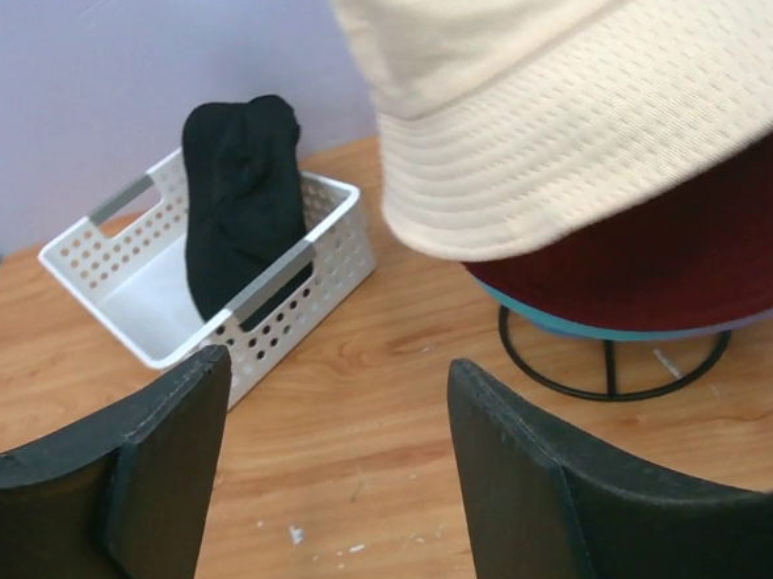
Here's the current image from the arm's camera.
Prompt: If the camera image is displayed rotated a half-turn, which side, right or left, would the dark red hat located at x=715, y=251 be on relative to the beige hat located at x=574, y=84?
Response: left

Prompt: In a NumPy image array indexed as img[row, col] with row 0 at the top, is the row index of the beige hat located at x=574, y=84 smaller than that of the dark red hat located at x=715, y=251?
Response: yes

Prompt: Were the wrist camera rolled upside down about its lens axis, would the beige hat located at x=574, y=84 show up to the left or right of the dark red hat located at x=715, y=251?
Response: right

